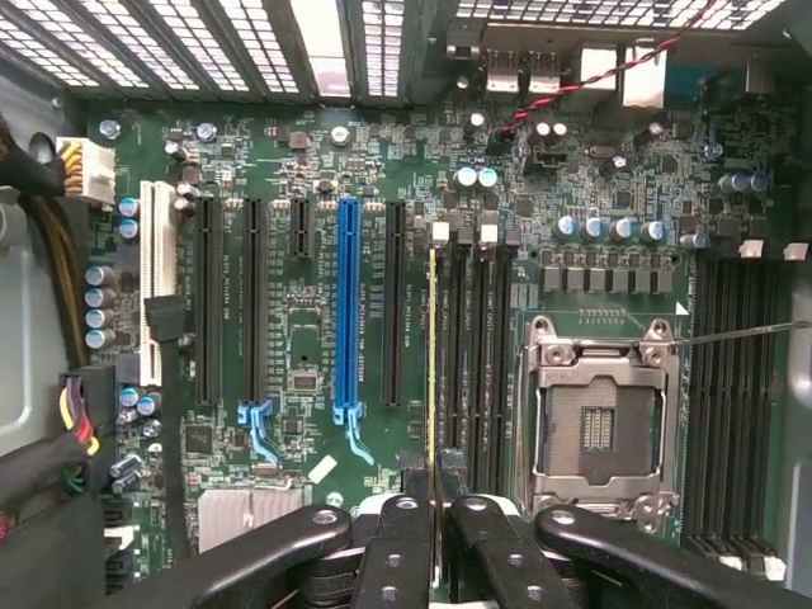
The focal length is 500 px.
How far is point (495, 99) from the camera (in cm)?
21.5
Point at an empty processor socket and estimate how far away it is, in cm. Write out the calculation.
Location: (596, 420)
Edges: (528, 420), (676, 425)
Size in the image = √((676 - 528)² + (425 - 420)²) = 148 px
Physical size ≈ 7.0 cm
Depth = focal length · physical size / size in the image = 500 · 7.0 / 148 = 23.6 cm
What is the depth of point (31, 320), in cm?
19.5
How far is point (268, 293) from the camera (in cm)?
22.3
